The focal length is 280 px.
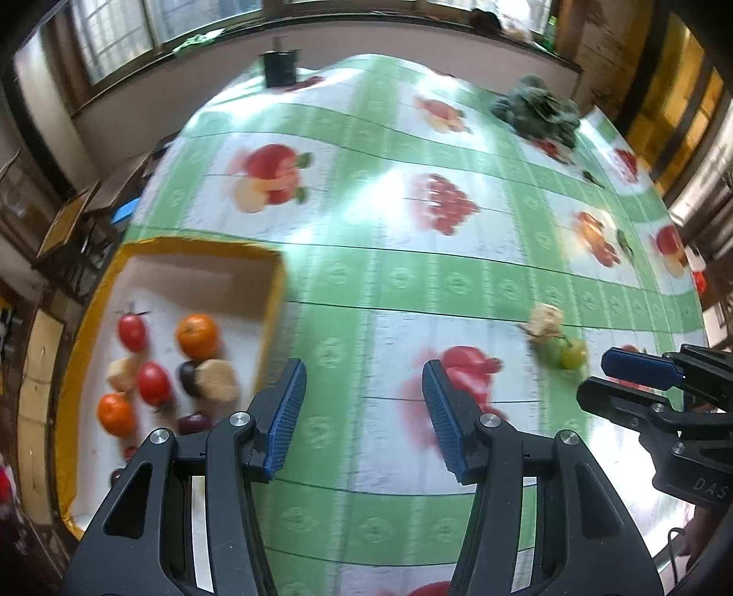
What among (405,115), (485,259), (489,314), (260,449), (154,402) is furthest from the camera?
(405,115)

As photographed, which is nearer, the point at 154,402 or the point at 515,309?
the point at 154,402

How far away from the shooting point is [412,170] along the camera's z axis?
297 millimetres

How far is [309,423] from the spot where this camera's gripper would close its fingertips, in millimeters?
78

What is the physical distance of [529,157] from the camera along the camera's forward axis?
33.3 centimetres

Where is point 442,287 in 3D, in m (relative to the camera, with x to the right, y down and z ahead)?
(0.066, -0.010, 0.227)

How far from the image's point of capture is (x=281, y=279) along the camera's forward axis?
187mm

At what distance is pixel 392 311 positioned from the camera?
21.8cm

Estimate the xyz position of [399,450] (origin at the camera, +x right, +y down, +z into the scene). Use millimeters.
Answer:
(24, 102, 169)

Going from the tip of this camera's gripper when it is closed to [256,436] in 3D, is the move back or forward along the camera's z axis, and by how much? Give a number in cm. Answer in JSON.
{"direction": "back", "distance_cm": 5.8}

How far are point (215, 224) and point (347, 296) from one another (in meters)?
0.151

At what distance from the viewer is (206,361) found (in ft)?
0.562

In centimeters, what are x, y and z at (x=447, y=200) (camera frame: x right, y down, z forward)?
(8.9, -10.5, 27.6)

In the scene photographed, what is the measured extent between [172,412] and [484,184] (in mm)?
385

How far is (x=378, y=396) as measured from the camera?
18.8cm

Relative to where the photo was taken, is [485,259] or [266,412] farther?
[485,259]

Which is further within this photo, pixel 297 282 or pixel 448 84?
pixel 448 84

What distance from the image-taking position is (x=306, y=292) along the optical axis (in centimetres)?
22.6

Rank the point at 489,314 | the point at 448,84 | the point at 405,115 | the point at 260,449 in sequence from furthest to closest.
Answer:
the point at 448,84, the point at 405,115, the point at 489,314, the point at 260,449

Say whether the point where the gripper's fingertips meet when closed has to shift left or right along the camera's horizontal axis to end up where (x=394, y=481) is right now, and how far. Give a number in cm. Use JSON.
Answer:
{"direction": "right", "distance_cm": 2.1}

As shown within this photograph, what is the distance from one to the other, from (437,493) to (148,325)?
0.882 ft

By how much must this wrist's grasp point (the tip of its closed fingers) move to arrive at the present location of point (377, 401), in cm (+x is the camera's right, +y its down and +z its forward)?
(1.0, 3.6, 5.5)

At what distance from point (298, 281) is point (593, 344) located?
0.922 feet

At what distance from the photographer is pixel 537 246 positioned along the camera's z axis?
0.820 ft

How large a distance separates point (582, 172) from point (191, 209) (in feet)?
1.859

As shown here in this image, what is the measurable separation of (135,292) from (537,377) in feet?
1.210

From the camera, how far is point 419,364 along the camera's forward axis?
19.8 centimetres
